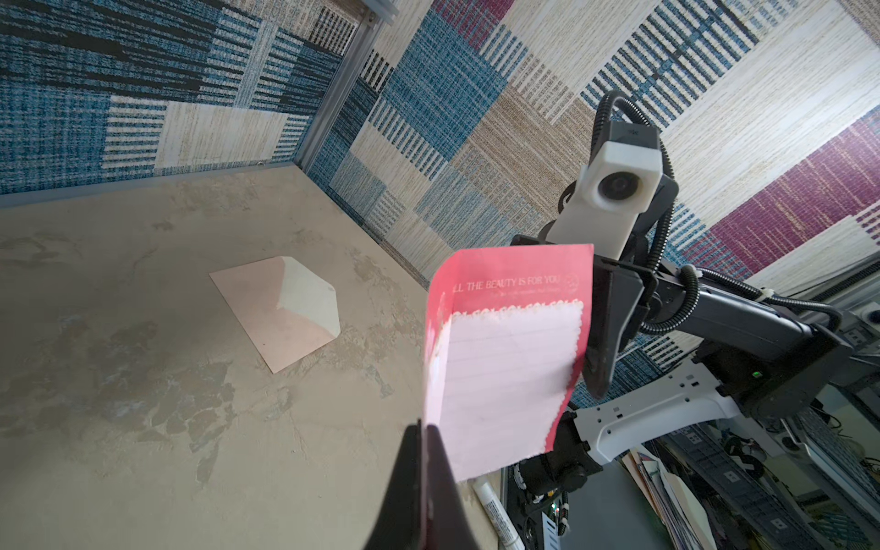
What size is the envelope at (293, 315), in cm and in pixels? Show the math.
True span ≈ 16.4 cm
Edges: (258, 260), (315, 349)
Apparent span = √((315 - 258)² + (349 - 260)²) = 106 px
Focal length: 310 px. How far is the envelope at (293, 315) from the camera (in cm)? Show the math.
Depth = focal length × true span / apparent span = 310 × 16.4 / 106 = 48.0 cm
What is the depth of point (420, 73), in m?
0.67
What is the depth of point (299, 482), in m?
0.34
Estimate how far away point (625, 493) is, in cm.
74.0
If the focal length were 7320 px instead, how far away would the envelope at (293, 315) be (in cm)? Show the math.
Depth = focal length × true span / apparent span = 7320 × 16.4 / 106 = 1132.5 cm
